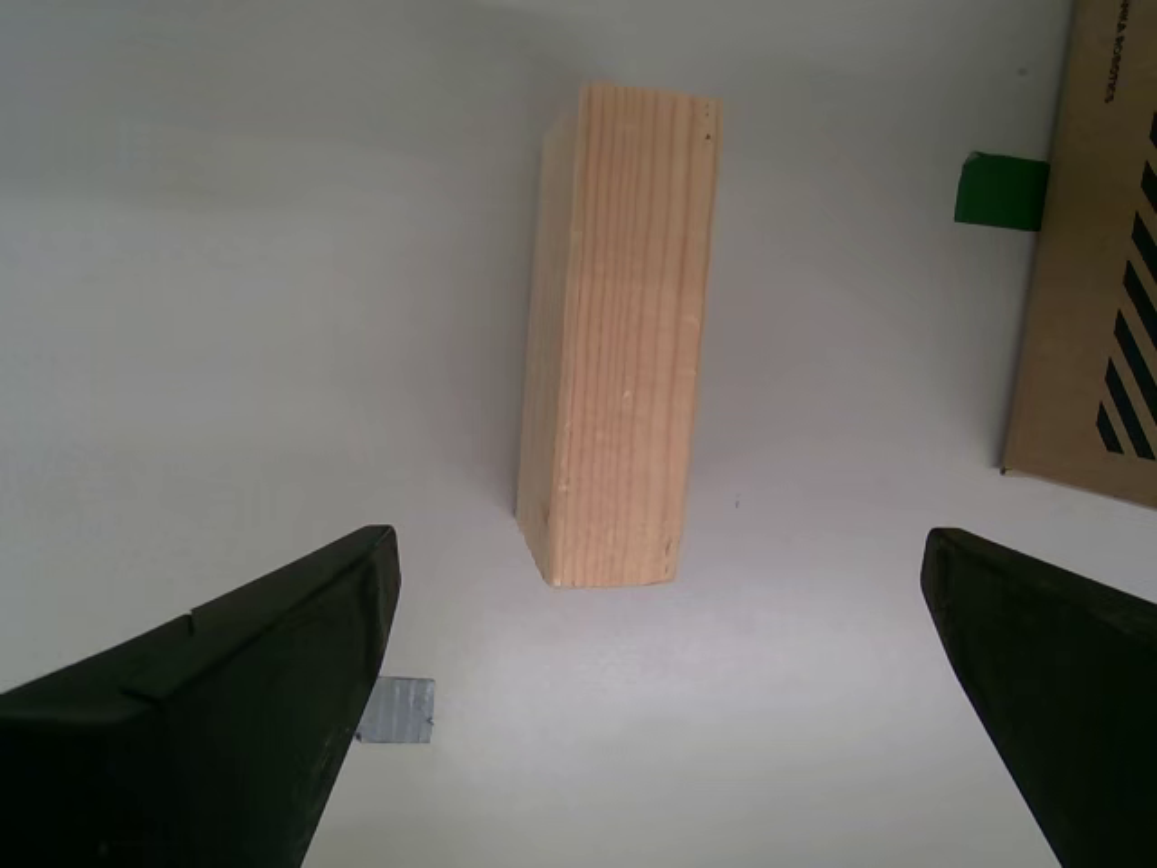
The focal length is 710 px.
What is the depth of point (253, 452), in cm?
21.2
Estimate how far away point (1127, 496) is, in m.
0.23
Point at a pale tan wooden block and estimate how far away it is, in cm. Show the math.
Position in the image: (628, 163)
Edge pixels: (594, 587), (635, 90)
Apparent size = √((635 - 594)² + (587 - 90)²) = 499 px
Real size ≈ 12.1 cm
Depth = focal length · real size / apparent size = 710 · 12.1 / 499 = 17.2 cm
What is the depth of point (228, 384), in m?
0.21
